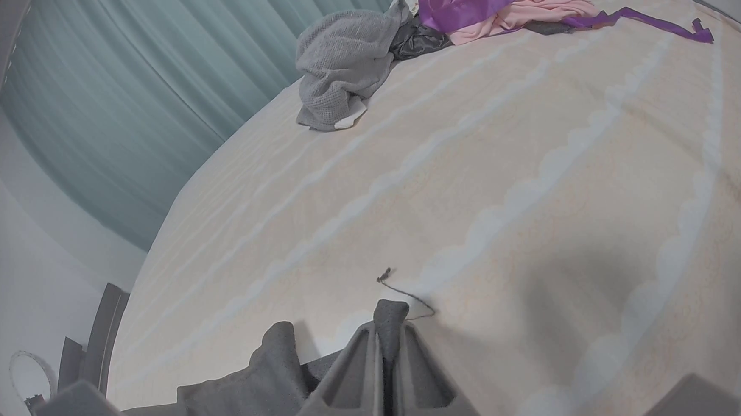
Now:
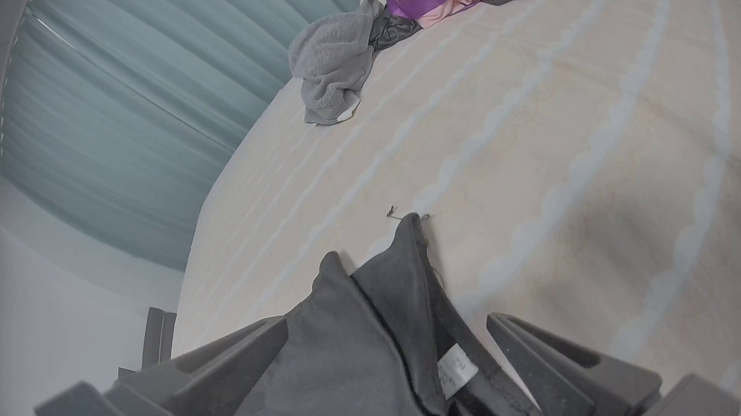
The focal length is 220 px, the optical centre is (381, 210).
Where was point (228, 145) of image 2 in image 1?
[222, 134]
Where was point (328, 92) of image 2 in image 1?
[331, 90]
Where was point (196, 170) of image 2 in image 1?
[184, 152]
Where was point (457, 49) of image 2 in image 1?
[497, 70]
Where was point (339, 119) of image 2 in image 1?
[337, 126]
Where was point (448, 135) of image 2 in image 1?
[487, 174]
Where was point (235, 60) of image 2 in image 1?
[248, 48]
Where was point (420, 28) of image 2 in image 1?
[451, 44]
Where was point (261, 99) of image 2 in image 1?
[264, 94]
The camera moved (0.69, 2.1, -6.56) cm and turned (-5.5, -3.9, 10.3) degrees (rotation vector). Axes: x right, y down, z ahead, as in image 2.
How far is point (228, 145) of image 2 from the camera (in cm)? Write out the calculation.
Match in image 1: (222, 134)
Lens distortion: too large to triangulate
Depth by eye ≈ 135.2 cm
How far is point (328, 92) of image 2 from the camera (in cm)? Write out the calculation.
Match in image 1: (331, 90)
Lens distortion: too large to triangulate
Depth by eye ≈ 28.4 cm
